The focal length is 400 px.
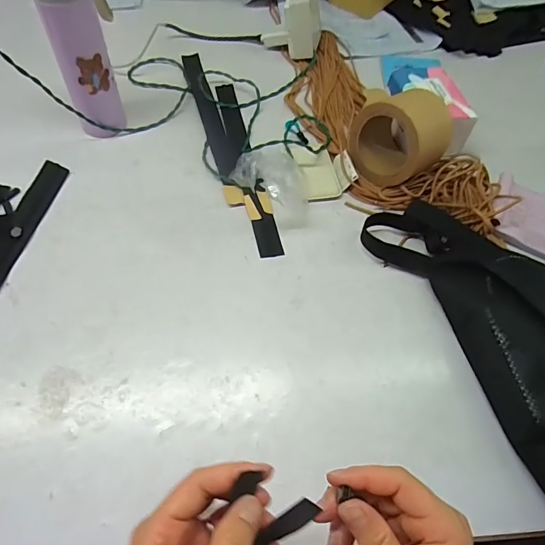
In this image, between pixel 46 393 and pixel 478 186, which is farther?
pixel 478 186

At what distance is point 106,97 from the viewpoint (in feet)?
1.84

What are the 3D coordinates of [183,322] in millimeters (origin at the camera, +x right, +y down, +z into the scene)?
(-97, 54, 434)

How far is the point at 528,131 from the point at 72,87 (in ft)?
2.37

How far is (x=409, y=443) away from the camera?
1.257ft

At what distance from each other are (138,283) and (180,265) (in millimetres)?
52

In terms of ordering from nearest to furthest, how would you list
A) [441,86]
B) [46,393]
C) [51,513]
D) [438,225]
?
[51,513] < [46,393] < [438,225] < [441,86]

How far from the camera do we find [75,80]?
0.52 metres

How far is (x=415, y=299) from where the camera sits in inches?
18.46

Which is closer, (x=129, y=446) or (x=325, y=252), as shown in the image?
(x=129, y=446)

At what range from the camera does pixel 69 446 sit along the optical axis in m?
0.36

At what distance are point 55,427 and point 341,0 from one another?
878 millimetres

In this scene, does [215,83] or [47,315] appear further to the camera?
[215,83]

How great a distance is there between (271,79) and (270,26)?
0.19m

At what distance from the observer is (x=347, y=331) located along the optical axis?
0.43 metres

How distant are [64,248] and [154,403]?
0.733ft

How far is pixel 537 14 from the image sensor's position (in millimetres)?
794

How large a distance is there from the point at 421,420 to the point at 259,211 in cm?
30.8

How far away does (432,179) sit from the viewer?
54.9 centimetres

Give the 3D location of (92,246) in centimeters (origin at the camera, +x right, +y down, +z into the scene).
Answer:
(-21.5, -3.1, 47.6)

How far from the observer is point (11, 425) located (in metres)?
0.36

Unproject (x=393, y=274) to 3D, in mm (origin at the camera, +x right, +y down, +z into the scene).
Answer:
(146, 2, 485)

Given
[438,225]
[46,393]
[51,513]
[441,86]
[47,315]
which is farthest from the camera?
[441,86]
